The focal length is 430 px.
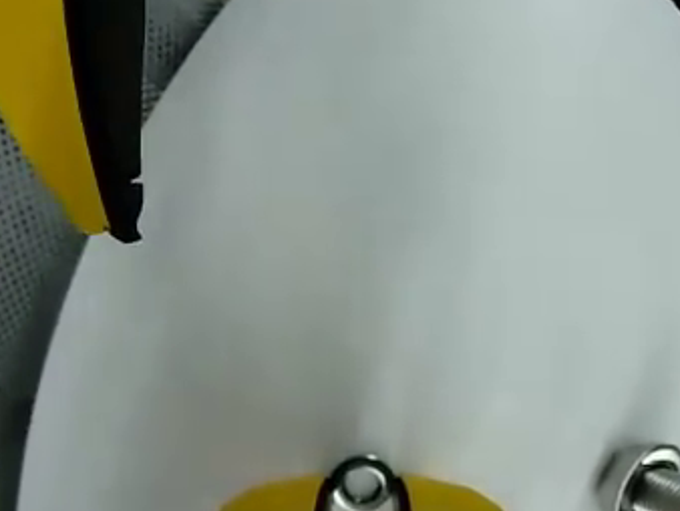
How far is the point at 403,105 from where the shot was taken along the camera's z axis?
0.470ft

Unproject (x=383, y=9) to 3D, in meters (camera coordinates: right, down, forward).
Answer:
(0.017, -0.101, 0.153)

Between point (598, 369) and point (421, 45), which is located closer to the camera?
point (598, 369)

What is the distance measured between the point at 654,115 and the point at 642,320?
9.5 centimetres

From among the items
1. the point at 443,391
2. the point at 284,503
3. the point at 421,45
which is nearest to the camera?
the point at 284,503

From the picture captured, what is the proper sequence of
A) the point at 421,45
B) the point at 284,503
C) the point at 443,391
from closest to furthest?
1. the point at 284,503
2. the point at 443,391
3. the point at 421,45

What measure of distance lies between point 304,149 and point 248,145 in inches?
0.76

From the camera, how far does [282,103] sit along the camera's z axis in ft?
0.470

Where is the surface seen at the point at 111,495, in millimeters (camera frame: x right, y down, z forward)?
(-79, 80, 114)

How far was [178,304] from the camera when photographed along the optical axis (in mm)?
128

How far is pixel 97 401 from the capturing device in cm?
12.1

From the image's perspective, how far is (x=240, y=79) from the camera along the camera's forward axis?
14.6 cm

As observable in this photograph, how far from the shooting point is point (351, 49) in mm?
149

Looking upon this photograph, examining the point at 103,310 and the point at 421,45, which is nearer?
the point at 103,310

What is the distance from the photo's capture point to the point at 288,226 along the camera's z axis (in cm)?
13.4

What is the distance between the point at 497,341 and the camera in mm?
126

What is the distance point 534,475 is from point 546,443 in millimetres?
12

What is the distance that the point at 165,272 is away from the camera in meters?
0.130

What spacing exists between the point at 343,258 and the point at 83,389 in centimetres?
9.9

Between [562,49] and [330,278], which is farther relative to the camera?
[562,49]

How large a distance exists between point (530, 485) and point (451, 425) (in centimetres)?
3.7

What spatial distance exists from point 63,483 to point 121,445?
0.111 feet

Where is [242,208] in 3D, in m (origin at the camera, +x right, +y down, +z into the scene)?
(-0.031, -0.015, 0.135)
